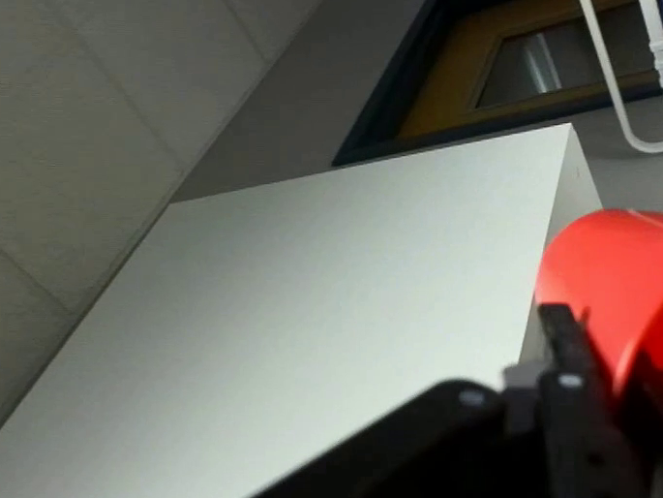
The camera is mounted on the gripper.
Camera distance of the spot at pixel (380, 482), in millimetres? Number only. 97
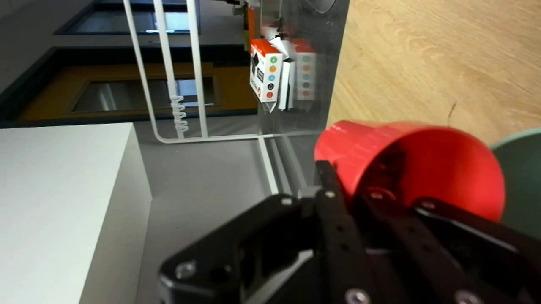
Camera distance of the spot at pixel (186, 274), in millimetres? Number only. 84
